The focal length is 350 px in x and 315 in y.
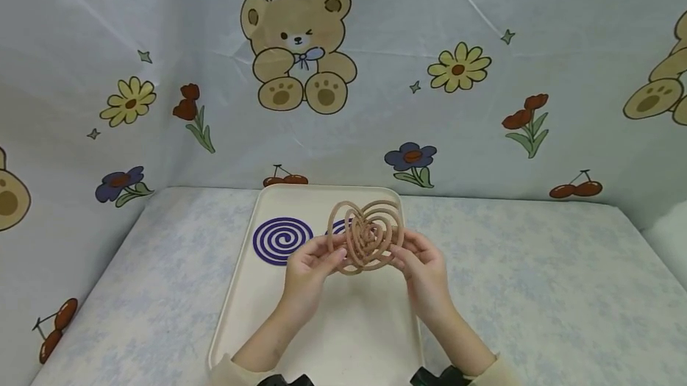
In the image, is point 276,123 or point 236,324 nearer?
point 236,324

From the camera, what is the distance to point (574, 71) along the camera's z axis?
0.545 m

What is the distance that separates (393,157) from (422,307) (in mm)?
343

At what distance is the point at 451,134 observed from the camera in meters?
0.634

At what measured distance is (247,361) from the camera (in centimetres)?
40.6

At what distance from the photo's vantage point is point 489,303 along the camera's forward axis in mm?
580

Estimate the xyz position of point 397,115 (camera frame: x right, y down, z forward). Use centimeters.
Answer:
(9.3, -15.0, 59.9)

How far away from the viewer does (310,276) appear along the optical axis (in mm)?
434

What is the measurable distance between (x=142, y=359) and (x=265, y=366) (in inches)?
8.59

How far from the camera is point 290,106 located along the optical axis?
1.990 ft

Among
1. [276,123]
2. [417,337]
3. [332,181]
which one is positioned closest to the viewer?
[417,337]

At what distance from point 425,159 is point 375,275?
0.880 feet

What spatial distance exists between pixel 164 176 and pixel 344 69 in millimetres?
460

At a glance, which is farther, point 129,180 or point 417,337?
point 129,180

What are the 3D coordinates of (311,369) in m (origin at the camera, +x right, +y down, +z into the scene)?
(-0.045, 0.273, 0.486)

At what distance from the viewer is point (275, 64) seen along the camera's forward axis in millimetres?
527

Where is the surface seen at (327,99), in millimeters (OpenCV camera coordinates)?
(-29, -180, 596)

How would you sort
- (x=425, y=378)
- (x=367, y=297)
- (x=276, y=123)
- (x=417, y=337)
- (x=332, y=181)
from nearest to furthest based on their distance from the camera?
1. (x=425, y=378)
2. (x=417, y=337)
3. (x=367, y=297)
4. (x=276, y=123)
5. (x=332, y=181)

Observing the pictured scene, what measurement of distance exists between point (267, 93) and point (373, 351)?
481 mm

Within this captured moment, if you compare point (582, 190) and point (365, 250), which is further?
point (582, 190)

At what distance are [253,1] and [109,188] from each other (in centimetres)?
43.0

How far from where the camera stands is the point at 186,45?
565 millimetres

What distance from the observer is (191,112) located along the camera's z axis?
64.5 cm
